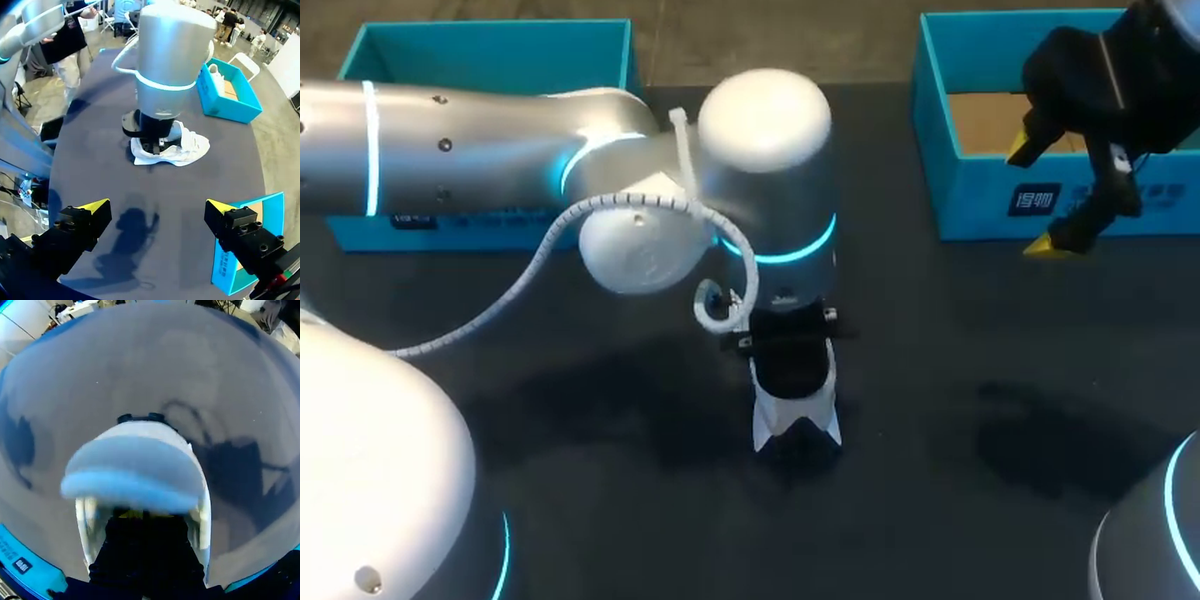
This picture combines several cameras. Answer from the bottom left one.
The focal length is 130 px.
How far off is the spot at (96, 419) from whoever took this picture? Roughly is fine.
15 centimeters.
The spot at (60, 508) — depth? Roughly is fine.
16 centimeters.
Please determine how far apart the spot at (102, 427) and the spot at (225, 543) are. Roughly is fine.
24 centimeters.
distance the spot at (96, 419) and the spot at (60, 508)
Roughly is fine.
15 centimeters.
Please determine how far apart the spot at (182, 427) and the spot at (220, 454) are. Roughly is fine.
6 centimeters.
